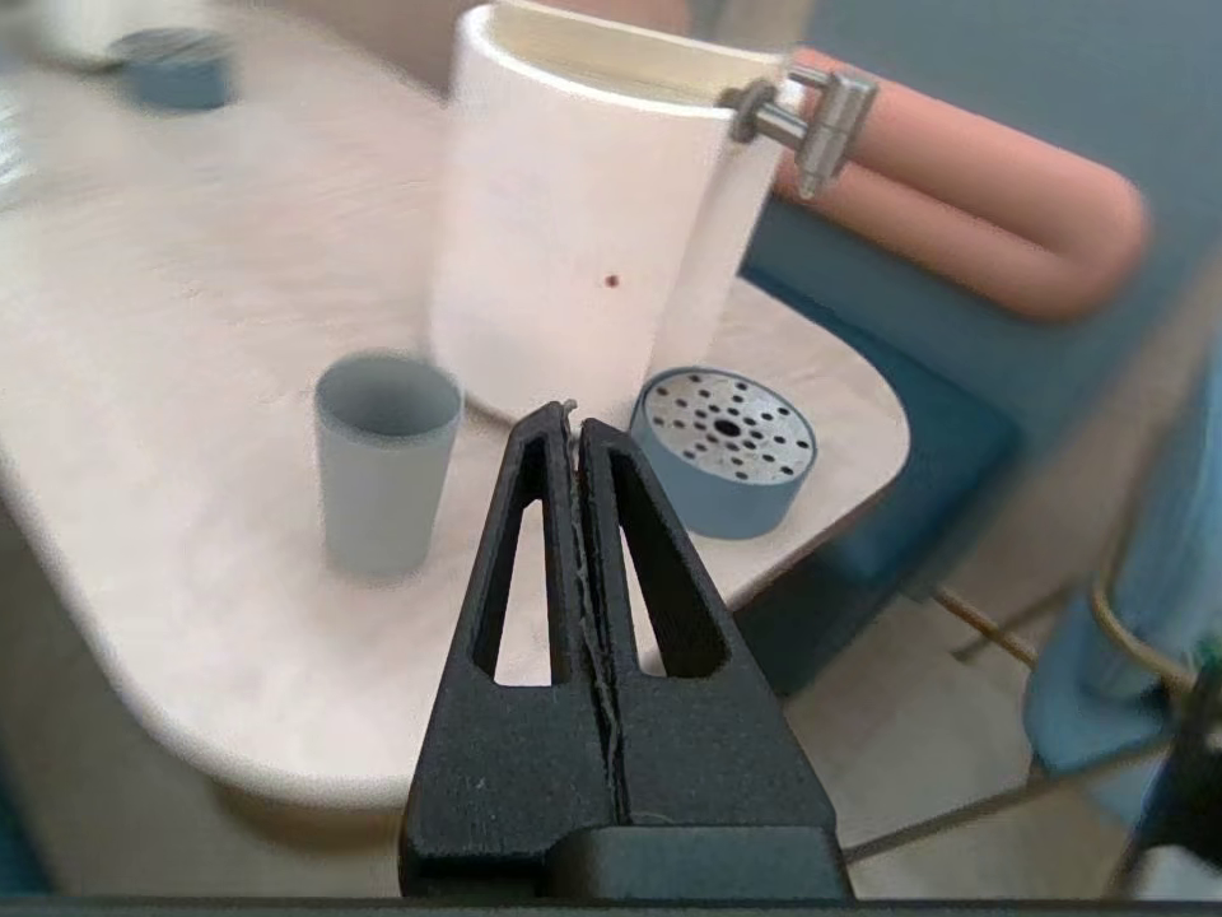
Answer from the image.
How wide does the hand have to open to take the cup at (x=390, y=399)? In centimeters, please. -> 6.5
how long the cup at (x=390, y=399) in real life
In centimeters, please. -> 12.7
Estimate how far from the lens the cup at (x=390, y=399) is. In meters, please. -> 0.447
